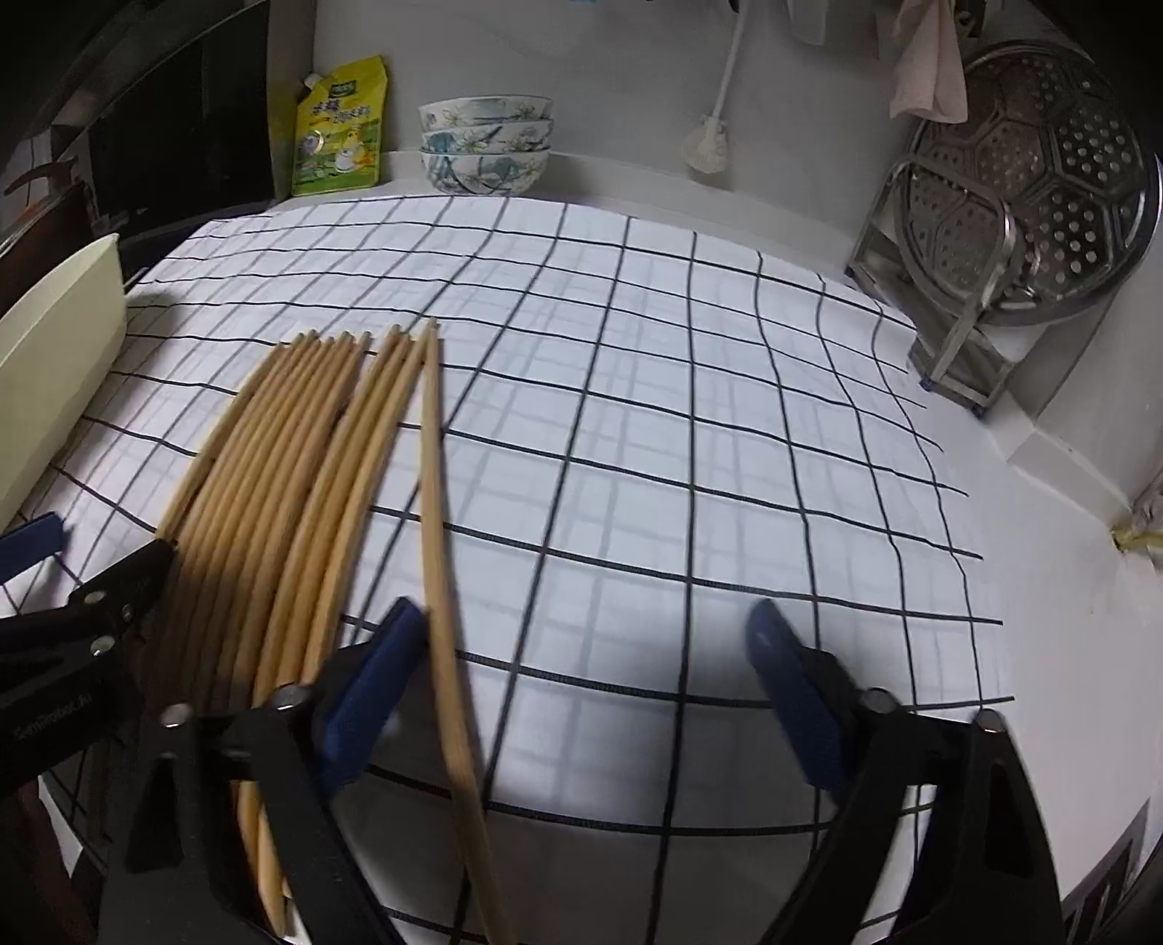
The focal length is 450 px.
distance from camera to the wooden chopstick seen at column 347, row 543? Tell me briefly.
Its depth is about 4.9 inches.
